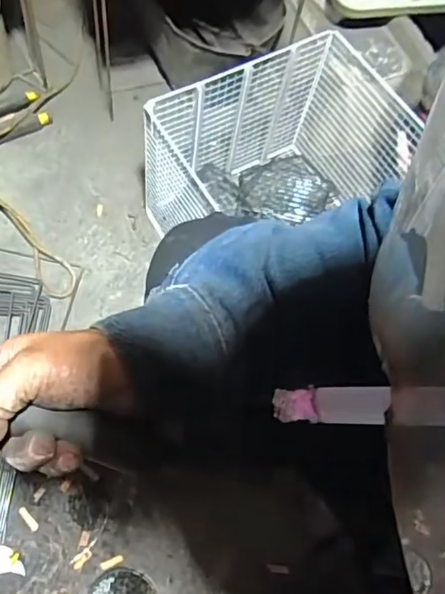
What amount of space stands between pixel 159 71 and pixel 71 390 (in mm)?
929

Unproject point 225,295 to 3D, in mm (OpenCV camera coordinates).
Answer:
(-1, 0, 325)

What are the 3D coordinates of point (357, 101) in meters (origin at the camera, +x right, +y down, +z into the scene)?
(0.190, -0.289, 0.861)

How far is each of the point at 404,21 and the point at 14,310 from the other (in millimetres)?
759

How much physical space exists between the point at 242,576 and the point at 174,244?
52.9 centimetres

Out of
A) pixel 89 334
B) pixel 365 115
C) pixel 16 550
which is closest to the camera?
pixel 89 334

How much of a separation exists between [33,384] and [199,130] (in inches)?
26.13

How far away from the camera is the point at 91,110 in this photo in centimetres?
102.4

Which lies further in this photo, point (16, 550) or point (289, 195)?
point (289, 195)

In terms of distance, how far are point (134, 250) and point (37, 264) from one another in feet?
0.548

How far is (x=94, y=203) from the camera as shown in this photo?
939 millimetres

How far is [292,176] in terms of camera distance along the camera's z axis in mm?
996

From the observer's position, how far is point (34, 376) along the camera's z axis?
26.4cm

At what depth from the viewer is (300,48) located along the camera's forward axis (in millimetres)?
803

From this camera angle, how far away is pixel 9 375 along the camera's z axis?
262 mm

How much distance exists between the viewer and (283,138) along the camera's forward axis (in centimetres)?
99.2

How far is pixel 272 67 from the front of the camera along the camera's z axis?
0.821 m

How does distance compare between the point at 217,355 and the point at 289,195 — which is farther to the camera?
the point at 289,195

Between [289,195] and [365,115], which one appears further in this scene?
[289,195]

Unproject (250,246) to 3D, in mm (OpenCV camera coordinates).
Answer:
(15, -31, 348)

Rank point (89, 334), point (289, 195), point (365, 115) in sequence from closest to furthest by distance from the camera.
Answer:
point (89, 334) → point (365, 115) → point (289, 195)

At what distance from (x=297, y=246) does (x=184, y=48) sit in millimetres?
692

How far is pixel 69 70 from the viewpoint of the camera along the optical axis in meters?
1.079
